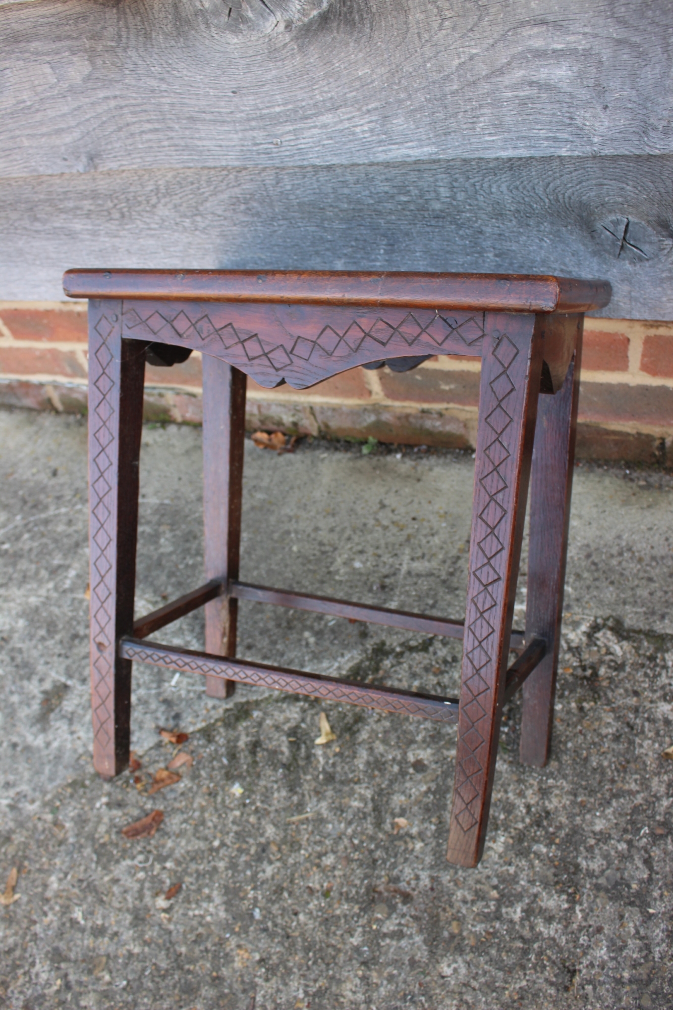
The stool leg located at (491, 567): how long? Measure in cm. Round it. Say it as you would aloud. Forty-five centimetres.
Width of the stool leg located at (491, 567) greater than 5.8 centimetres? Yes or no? No.
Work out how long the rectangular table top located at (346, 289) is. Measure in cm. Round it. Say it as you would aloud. Forty-four centimetres.
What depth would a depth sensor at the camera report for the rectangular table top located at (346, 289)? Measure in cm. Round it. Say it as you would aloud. Eighty-five centimetres.
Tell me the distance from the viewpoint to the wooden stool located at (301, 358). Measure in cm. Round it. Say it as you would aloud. Eighty-nine centimetres.
